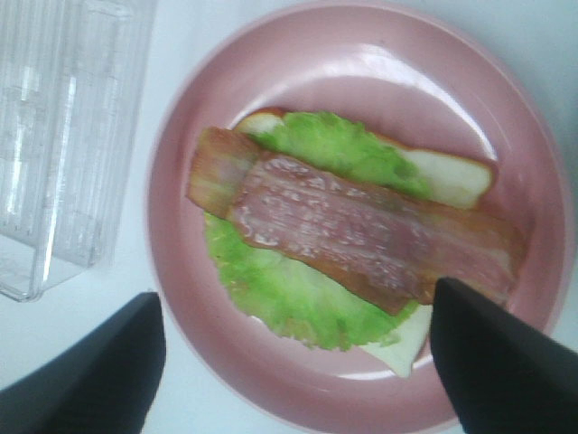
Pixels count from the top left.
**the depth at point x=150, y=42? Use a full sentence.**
The camera depth at point x=150, y=42 is 27.4 cm.

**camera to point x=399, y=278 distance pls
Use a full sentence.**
The distance between the lens and point x=399, y=278 is 20.3 cm.

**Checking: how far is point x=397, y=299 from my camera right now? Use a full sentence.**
Measured from the camera, point x=397, y=299 is 20.6 cm away.

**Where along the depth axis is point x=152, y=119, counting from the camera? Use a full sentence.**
The estimated depth of point x=152, y=119 from the camera is 27.9 cm.

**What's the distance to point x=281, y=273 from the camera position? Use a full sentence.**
Measured from the camera, point x=281, y=273 is 23.1 cm away.

